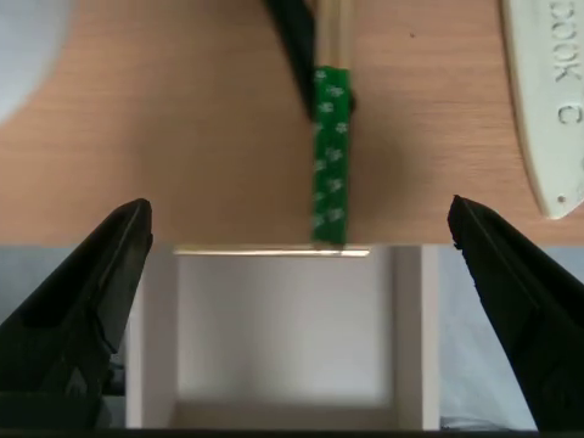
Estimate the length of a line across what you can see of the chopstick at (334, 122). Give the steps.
Actual size ≈ 1.5 cm
Opposite edges: (315, 122), (348, 123)
Size in pixels = √((348 − 315)² + (123 − 122)²) = 33 px
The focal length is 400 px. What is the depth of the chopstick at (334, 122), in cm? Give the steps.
Distance from the camera = focal length × actual size / size in pixels = 400 × 1.5 / 33 = 18.2 cm
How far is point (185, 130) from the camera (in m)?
0.196
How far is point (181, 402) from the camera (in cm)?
63.0
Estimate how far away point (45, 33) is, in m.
0.188
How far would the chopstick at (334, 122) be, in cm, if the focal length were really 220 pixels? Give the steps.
Distance from the camera = focal length × actual size / size in pixels = 220 × 1.5 / 33 = 10.0 cm
